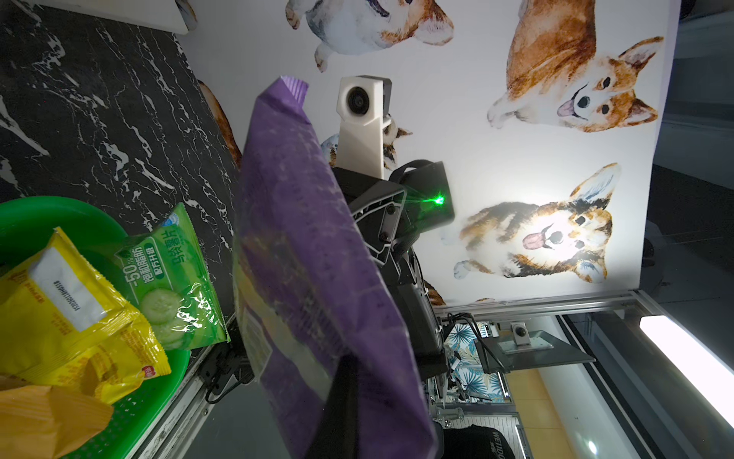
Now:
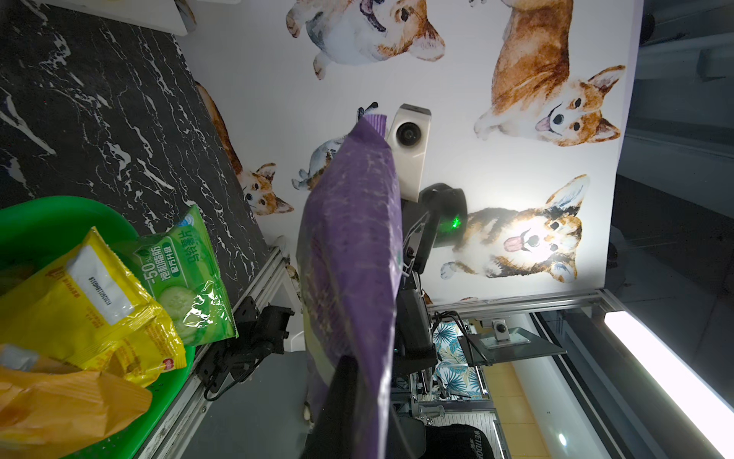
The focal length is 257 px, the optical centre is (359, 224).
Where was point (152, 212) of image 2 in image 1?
[151, 212]
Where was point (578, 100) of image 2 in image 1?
[607, 79]
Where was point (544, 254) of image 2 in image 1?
[569, 252]
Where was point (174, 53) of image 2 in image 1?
[175, 52]
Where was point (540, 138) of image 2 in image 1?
[563, 124]
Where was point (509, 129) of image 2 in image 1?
[527, 116]
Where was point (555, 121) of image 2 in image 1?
[580, 104]
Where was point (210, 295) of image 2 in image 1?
[197, 298]
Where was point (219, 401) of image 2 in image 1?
[221, 403]
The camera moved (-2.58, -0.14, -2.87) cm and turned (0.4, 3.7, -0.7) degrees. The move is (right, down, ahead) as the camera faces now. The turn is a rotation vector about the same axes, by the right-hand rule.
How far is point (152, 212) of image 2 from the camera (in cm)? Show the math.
In image 1: (151, 212)
Lens distortion: small
Corrected for the turn = (151, 212) rotated by (-0.4, -3.7, 0.7) degrees = (122, 210)
Shift in x = 122 − 152 = -30 px
Pixels from centre = 122 − 359 = -237 px
Depth = (focal length × move right − pixels from centre × move ahead) ÷ shift = (257 × (-2.58) − (-237) × (-2.87)) ÷ (-30) = (-663.06 − 680.19) ÷ (-30) = -1343.25 ÷ (-30) = 44.8 cm
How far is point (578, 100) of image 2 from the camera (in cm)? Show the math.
In image 1: (607, 79)
Lens distortion: small, but non-square pixels can throw off triangulation
Depth by eye ≈ 55.9 cm
